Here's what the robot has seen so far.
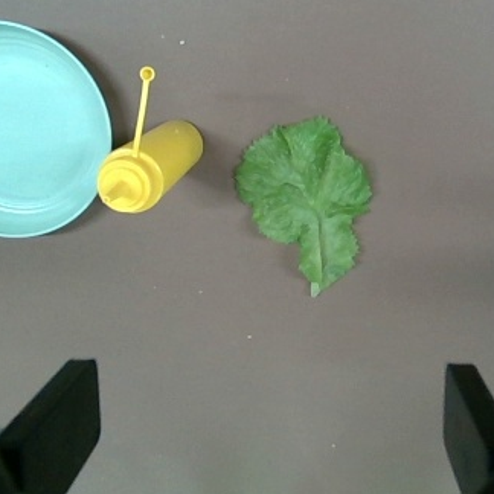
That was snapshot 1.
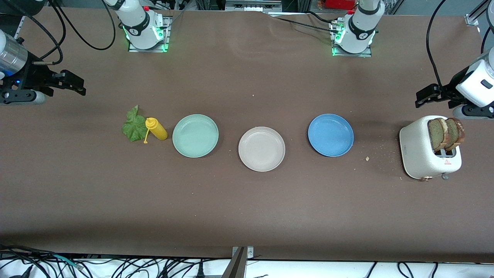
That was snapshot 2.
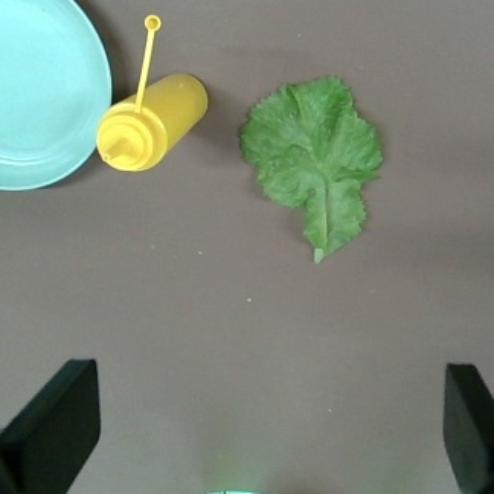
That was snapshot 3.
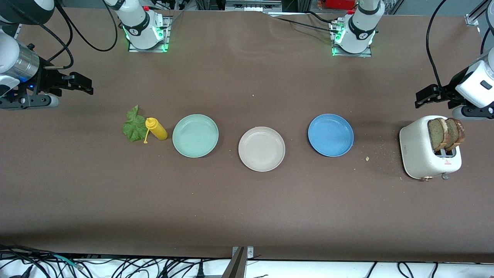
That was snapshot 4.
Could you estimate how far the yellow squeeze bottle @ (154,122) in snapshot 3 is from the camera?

The camera sees the yellow squeeze bottle @ (154,122) in snapshot 3 at a depth of 389mm.

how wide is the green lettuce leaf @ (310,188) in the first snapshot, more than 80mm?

Yes

